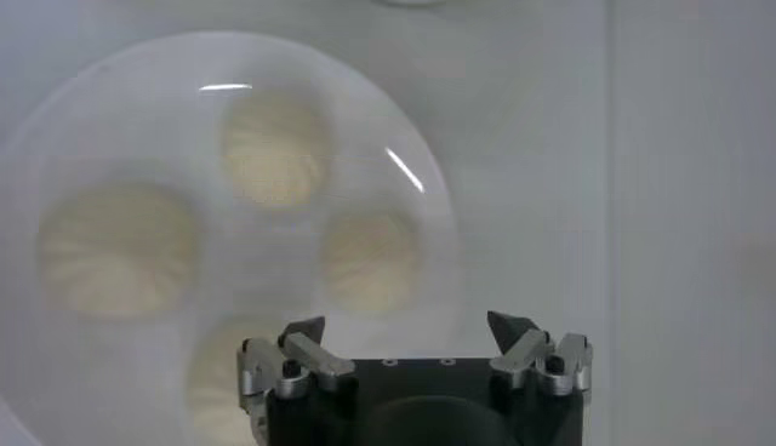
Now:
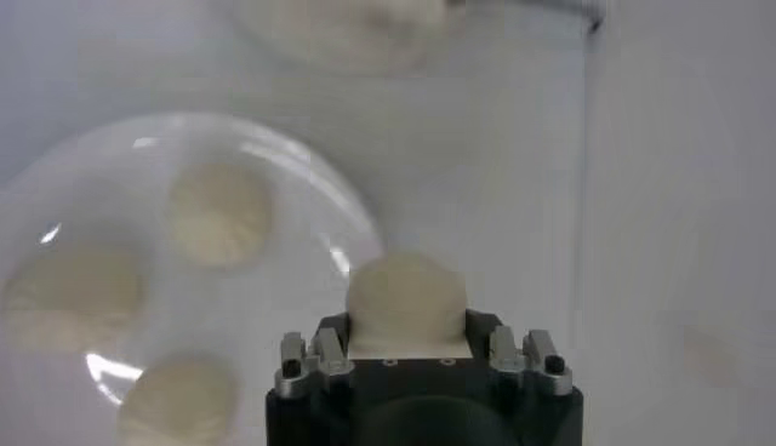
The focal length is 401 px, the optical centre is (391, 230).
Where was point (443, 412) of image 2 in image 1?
on the gripper
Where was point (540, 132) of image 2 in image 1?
[576, 66]
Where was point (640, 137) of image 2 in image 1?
[678, 64]
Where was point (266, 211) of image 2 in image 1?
[326, 143]
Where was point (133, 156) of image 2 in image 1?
[179, 75]
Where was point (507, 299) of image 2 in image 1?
[561, 237]
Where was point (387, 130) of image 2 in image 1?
[437, 58]
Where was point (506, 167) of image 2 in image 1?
[550, 101]
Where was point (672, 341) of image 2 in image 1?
[734, 258]
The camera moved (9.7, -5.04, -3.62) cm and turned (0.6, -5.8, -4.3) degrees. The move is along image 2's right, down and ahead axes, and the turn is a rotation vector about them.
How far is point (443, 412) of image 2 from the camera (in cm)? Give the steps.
Same point in image 1: it moves with the camera, so can't triangulate
Depth by eye ≈ 13.1 cm
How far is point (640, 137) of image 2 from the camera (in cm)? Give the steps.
Same point in image 1: (678, 64)
Lens distortion: small
With the camera's turn undone = (678, 64) rotated by (-0.6, 5.8, 4.3) degrees = (756, 80)
Parallax in x = 756 - 640 = 116 px
Pixels from centre = 756 - 391 = 365 px
Depth = (focal length · move right - pixels from centre · move ahead) / parallax = (401 · 9.7 - 365 · (-3.62)) / 116 = (3889.7 - (-1321.3)) / 116 = 5211 / 116 = 44.9 cm
